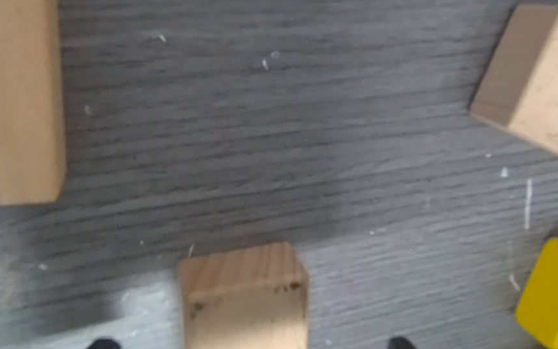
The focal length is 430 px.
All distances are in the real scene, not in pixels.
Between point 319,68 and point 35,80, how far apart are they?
6.1 centimetres

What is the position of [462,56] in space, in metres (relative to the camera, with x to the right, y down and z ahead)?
(0.047, -0.029, 0.114)

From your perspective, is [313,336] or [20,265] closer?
[20,265]

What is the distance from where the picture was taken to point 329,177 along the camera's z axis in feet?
0.373

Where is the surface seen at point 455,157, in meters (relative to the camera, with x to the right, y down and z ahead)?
(0.049, -0.005, 0.126)

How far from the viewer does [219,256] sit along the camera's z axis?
0.108 m

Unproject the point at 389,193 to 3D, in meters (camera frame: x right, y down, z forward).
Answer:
(0.030, 0.004, 0.122)

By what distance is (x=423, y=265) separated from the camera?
0.136 metres

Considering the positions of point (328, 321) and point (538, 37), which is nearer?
point (538, 37)

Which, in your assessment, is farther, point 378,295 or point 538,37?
point 378,295

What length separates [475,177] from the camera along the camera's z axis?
13.1cm

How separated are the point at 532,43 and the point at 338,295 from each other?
79 mm

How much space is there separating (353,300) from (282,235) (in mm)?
33

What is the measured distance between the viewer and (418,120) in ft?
0.383

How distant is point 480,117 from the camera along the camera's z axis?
117 mm

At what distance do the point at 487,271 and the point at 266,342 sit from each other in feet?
0.268

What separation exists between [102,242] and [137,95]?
0.109 ft

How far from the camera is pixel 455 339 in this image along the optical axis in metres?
0.154

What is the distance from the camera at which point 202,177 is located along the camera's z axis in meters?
0.101

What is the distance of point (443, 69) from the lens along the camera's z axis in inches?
4.47
